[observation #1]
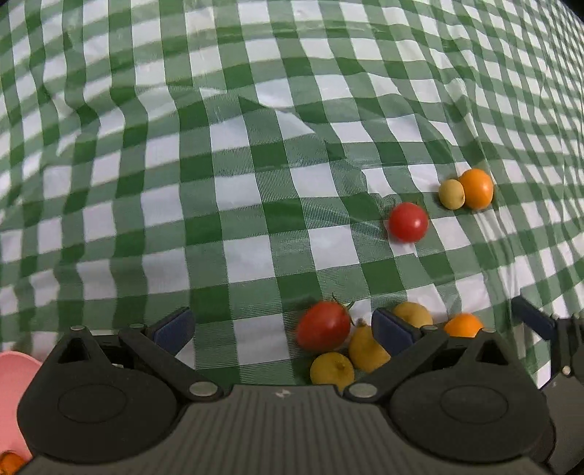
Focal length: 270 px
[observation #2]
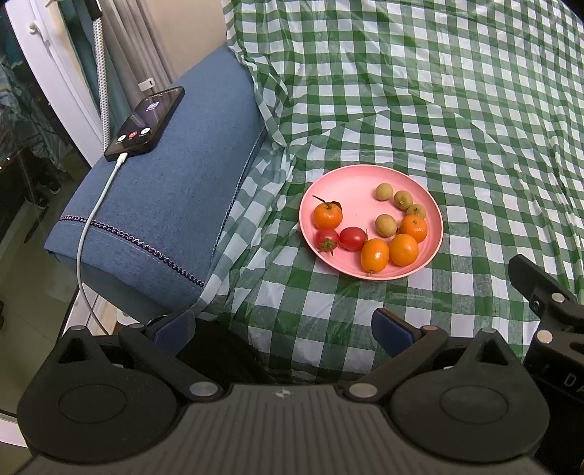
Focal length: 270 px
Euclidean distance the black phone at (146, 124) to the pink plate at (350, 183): 30.5 centimetres.
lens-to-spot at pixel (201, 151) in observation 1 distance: 21.3 centimetres.
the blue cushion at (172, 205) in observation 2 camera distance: 26.2 centimetres.
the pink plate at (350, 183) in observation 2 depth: 40.0 centimetres.
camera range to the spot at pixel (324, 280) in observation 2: 32.4 centimetres.
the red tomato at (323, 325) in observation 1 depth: 15.0 centimetres.
